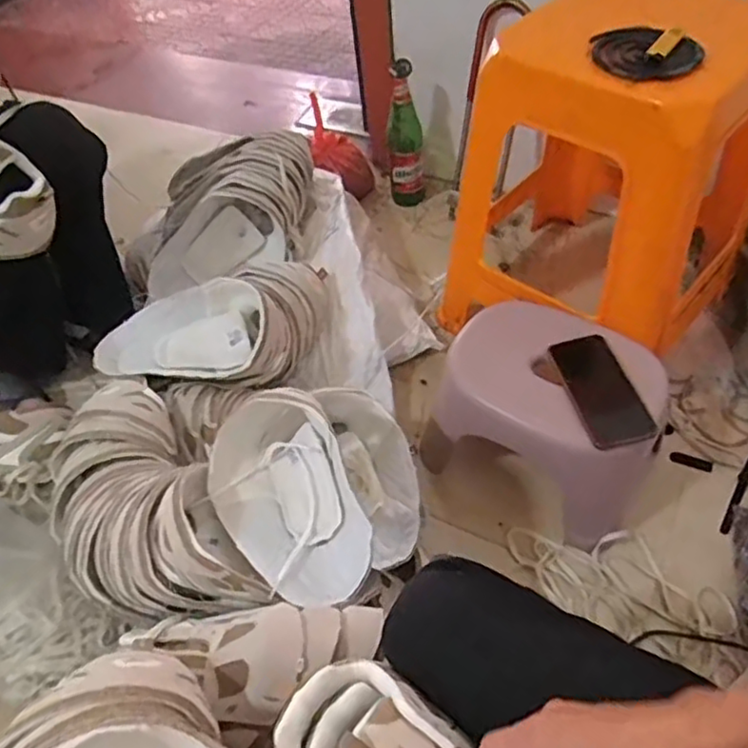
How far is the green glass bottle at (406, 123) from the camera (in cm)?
125.4
